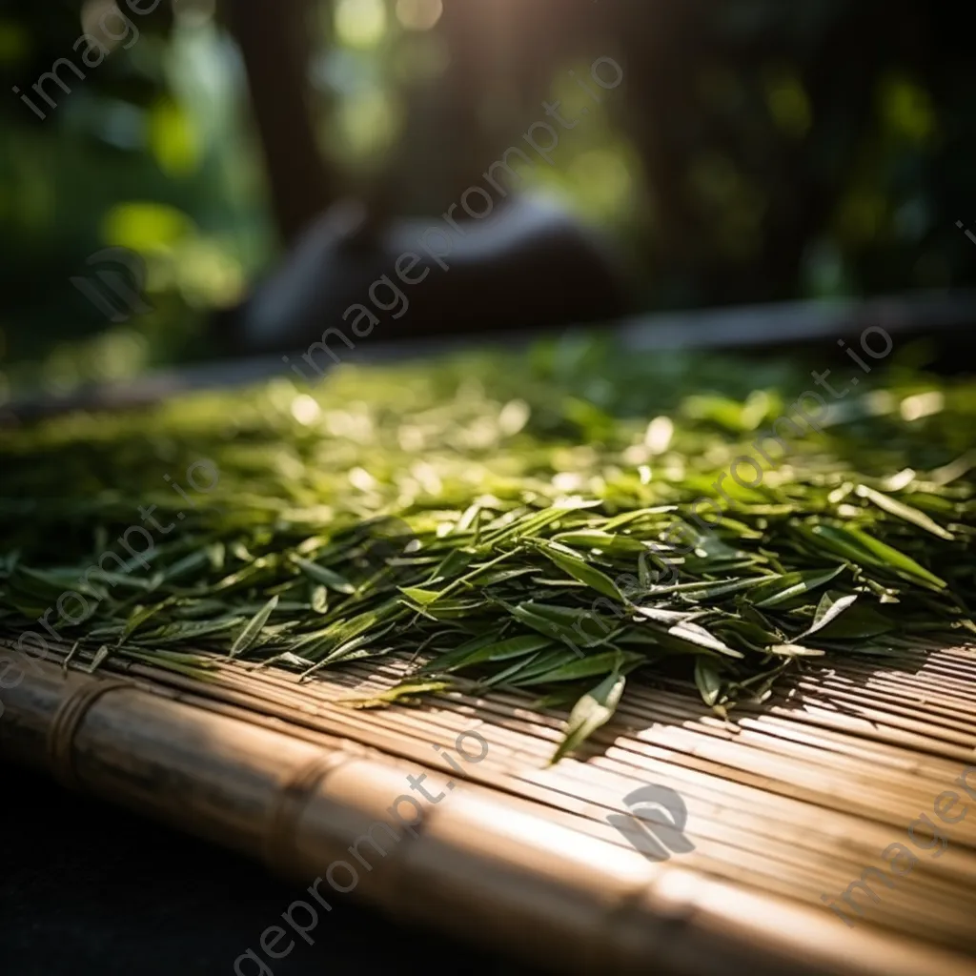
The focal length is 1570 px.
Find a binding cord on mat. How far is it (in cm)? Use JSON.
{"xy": [71, 727], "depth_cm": 48.5}
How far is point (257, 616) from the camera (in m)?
0.550
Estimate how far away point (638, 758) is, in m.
0.456
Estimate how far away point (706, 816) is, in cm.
42.9
